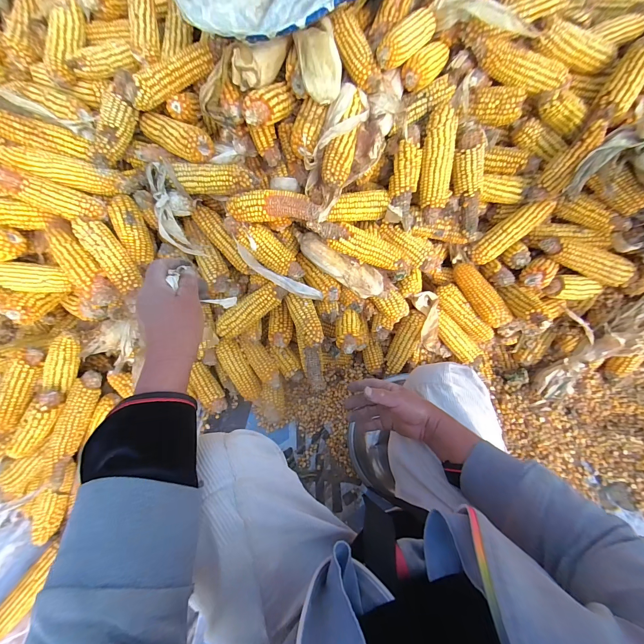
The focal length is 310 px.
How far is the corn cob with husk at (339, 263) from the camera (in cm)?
58.9
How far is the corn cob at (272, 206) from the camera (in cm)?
52.3
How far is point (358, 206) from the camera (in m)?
0.545
